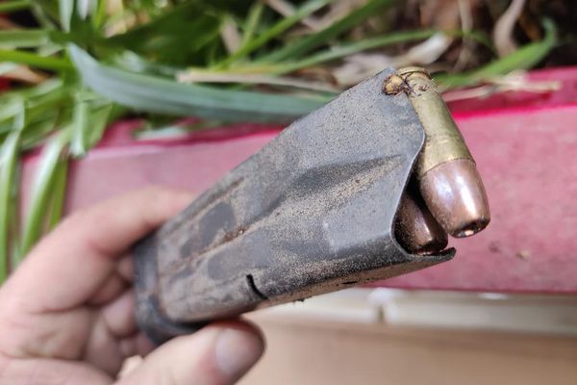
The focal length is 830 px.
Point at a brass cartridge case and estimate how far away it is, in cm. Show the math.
Position in the image: (443, 158)
Opposite edges: (409, 67), (470, 235)
Size in the image = √((470 − 409)² + (235 − 67)²) = 179 px
Real size ≈ 2.8 cm
Distance from the camera = focal length × real size ÷ size in the image = 830 × 2.8 ÷ 179 = 13.0 cm
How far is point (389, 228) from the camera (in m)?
0.132
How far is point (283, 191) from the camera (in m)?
0.149
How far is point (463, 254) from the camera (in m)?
0.190
